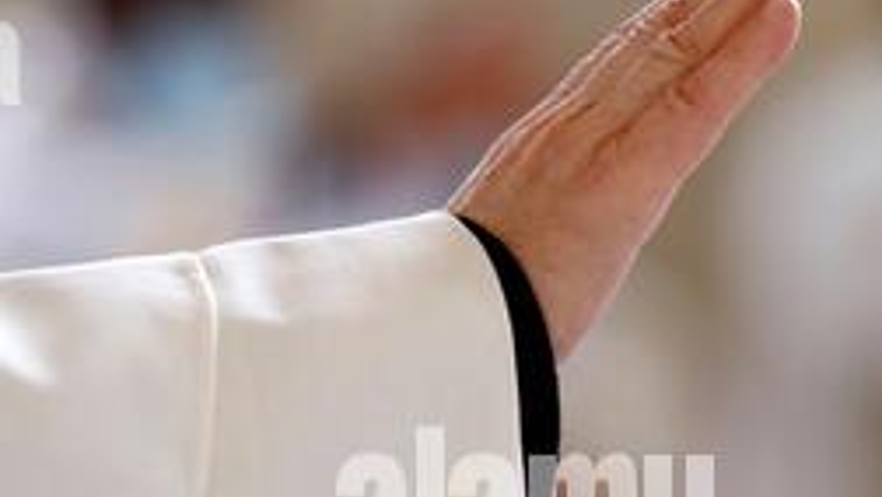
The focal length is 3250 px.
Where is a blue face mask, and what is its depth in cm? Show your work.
Location: (197, 71)
Edges: (110, 78), (278, 68)
Size in pixels = √((278 - 110)² + (78 - 68)²) = 168 px
True size ≈ 16.0 cm
Depth = focal length × true size / size in pixels = 3250 × 16.0 / 168 = 309.5 cm
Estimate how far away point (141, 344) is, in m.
1.418
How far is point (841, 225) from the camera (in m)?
3.040
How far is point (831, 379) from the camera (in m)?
3.076
